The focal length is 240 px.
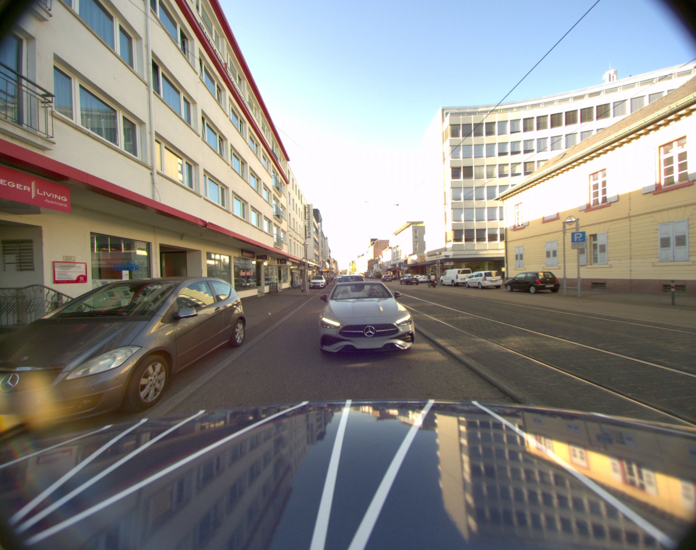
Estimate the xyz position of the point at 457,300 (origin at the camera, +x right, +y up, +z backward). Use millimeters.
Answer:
(5953, -1244, -13510)

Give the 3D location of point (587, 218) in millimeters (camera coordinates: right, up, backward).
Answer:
(16019, 3997, -16410)

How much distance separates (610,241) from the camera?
49.5ft

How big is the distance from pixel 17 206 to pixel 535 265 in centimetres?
2739

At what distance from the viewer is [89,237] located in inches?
246

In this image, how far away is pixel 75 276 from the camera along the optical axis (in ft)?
19.4

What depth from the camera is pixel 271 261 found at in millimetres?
21883

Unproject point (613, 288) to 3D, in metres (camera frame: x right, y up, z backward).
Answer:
(16.20, -0.68, -14.96)

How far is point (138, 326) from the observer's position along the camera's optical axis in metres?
3.17

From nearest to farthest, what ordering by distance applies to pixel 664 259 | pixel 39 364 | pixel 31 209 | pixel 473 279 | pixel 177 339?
pixel 39 364, pixel 177 339, pixel 31 209, pixel 664 259, pixel 473 279

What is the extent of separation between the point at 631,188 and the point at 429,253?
32.6 metres

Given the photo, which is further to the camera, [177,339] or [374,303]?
[374,303]

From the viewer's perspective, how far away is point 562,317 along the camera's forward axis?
8054mm

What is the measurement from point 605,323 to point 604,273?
484 inches

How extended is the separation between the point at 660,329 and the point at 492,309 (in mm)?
4435

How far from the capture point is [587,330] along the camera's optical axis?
6290 mm

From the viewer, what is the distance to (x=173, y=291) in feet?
12.9

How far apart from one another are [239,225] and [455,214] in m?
32.5

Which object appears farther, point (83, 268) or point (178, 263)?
point (178, 263)

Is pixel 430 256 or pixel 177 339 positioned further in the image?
pixel 430 256

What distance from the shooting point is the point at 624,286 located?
47.3ft

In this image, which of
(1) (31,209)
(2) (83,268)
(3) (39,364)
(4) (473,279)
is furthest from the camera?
(4) (473,279)

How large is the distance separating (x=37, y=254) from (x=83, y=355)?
4.76 metres
